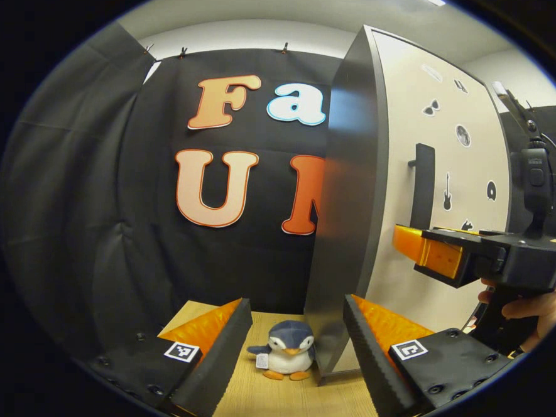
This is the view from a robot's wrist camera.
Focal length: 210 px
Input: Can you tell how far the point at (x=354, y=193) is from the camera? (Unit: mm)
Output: 312 mm
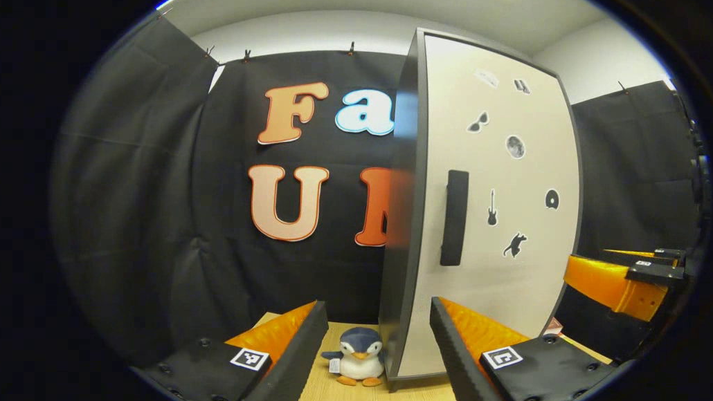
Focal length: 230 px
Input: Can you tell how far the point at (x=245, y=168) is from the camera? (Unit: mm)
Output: 818 mm
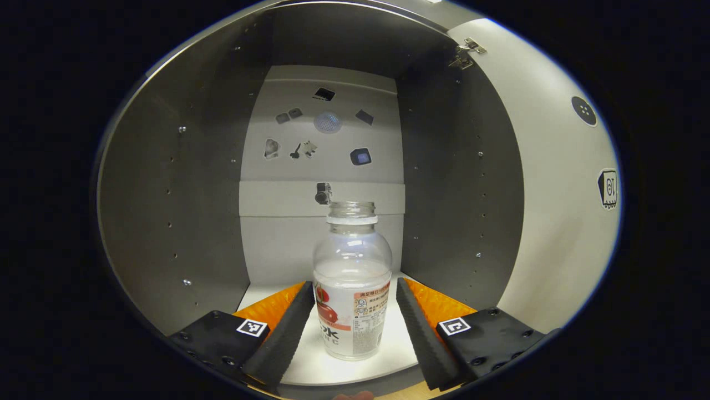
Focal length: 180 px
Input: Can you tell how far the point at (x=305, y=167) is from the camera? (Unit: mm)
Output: 351 mm
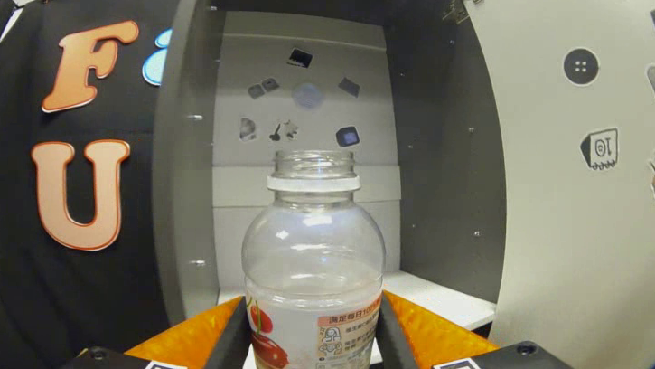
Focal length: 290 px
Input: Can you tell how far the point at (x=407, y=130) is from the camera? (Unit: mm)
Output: 543 mm
